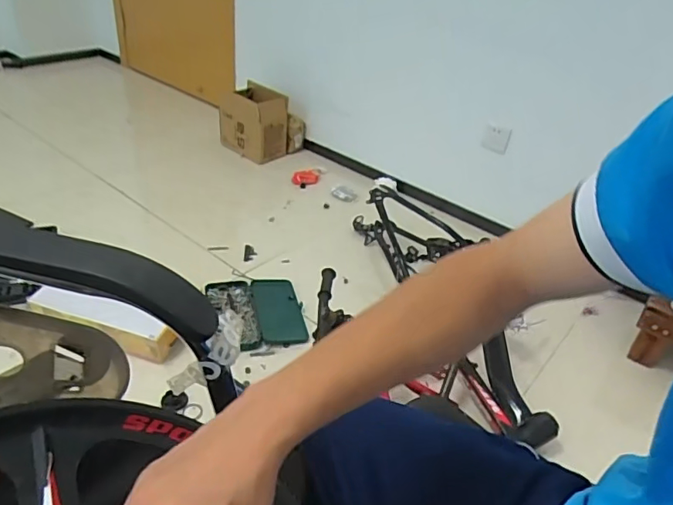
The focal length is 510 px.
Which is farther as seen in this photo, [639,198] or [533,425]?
[533,425]

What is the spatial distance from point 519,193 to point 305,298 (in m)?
0.92

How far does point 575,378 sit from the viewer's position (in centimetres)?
141.1

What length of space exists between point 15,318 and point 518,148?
1.57 m

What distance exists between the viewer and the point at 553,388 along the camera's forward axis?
4.642ft

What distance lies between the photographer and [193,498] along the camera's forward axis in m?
0.29

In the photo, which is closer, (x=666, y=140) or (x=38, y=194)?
(x=666, y=140)

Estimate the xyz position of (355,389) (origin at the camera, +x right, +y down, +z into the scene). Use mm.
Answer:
(13, 94, 352)

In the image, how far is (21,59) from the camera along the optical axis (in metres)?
2.30

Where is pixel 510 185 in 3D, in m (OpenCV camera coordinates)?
(0.619, -0.237, 1.818)

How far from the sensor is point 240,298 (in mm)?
1391

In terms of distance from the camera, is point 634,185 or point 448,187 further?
point 448,187

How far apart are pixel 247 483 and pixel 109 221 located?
1.49 meters

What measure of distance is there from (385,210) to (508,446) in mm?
1088

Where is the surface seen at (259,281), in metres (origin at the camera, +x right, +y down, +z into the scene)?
(-0.218, 0.082, 1.454)

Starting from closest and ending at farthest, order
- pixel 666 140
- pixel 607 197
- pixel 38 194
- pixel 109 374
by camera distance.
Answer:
pixel 666 140
pixel 607 197
pixel 109 374
pixel 38 194

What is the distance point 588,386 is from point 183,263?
119.8 cm

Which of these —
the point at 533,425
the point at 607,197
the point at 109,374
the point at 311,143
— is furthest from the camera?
the point at 311,143

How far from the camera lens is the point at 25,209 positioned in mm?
1675

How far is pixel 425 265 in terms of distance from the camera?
1591mm

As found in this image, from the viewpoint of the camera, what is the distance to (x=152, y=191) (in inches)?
70.59

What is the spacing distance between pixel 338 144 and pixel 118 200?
35.68 inches

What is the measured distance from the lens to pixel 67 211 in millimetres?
1655
